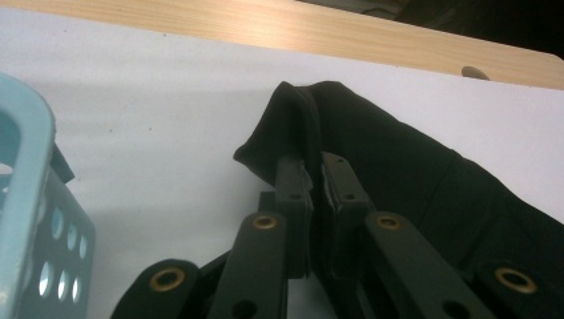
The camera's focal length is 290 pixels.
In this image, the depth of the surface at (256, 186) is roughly 6.7in.
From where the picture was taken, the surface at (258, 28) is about 10.2in away.
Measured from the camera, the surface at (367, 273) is 2.9in away.
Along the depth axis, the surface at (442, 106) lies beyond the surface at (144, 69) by 3.2in.
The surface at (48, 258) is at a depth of 3.1in.
